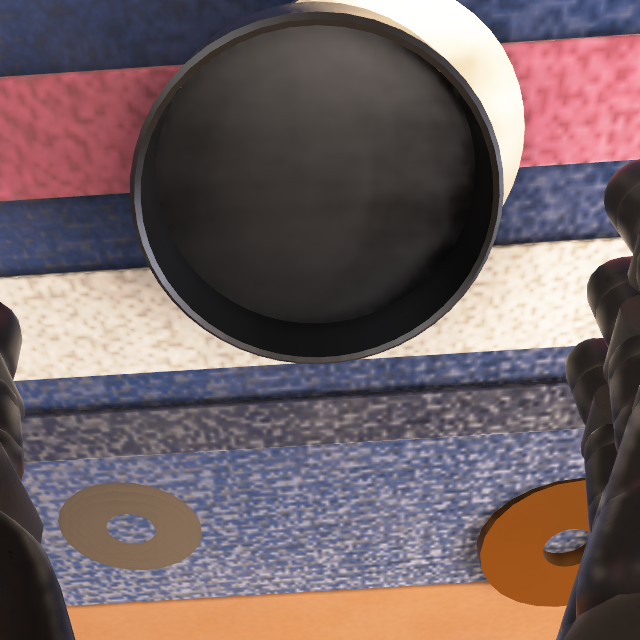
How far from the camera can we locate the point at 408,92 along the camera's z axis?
0.563 ft

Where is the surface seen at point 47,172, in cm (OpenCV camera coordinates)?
(-9.2, -5.0, 19.4)

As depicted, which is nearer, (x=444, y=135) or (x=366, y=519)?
(x=444, y=135)

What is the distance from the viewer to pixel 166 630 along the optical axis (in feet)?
1.199

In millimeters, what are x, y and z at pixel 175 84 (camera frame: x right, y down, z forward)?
(-37, -61, 148)

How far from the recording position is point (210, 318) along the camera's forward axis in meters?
0.194

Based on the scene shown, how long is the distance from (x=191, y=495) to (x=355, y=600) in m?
0.132

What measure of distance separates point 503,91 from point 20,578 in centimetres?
17.4

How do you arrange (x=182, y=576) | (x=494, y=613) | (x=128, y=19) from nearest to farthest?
(x=128, y=19) → (x=182, y=576) → (x=494, y=613)

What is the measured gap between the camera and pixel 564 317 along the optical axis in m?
0.234

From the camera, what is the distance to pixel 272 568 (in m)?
0.334

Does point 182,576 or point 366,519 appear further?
point 182,576

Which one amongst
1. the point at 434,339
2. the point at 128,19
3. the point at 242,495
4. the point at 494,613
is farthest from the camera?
the point at 494,613

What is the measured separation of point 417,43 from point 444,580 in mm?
308

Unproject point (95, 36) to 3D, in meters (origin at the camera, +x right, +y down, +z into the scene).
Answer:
(-0.069, -0.087, 0.176)

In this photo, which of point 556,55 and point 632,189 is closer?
point 632,189

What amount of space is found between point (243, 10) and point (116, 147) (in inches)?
2.36

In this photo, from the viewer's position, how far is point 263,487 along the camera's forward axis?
11.59 inches

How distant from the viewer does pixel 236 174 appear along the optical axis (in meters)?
0.184

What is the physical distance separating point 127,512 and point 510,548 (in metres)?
0.209

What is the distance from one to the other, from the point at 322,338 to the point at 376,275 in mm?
30

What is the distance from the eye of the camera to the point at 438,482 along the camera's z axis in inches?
11.65

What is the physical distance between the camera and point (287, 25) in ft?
0.464
